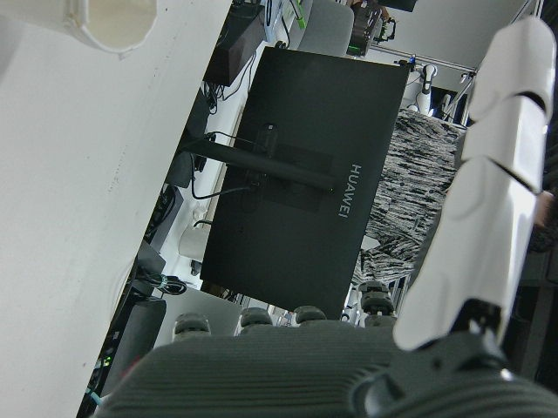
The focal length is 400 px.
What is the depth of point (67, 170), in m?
0.428
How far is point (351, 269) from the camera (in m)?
0.789
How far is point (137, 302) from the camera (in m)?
0.759
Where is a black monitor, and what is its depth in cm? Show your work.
Position in the image: (285, 237)
Opposite edges: (263, 301), (330, 56)
Size in the image = √((330 − 263)² + (301 − 56)²) = 254 px
Physical size ≈ 52.5 cm
Distance from the camera = focal length × physical size ÷ size in the image = 400 × 52.5 ÷ 254 = 82.7 cm
